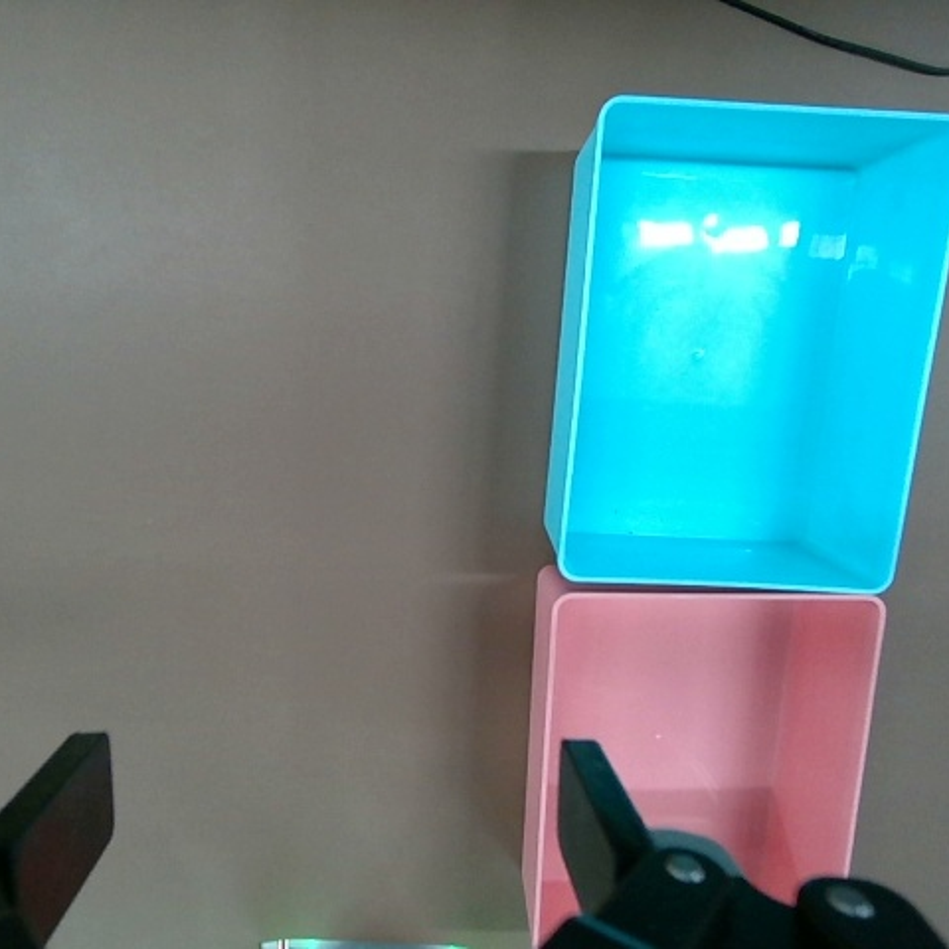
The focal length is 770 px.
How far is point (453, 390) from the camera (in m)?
0.613
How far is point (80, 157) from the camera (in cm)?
57.9
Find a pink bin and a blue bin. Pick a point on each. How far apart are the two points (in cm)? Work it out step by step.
Pink bin: pixel (724, 702), depth ≈ 66.3 cm
Blue bin: pixel (758, 248), depth ≈ 59.8 cm
Gap in the image plane ≈ 37.7 cm
Depth gap = 66.3 − 59.8 = 6.5 cm
Total distance = √(gap in the image plane² + depth gap²) = √(37.7² + 6.5²) = 38.3 cm
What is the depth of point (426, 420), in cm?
61.7
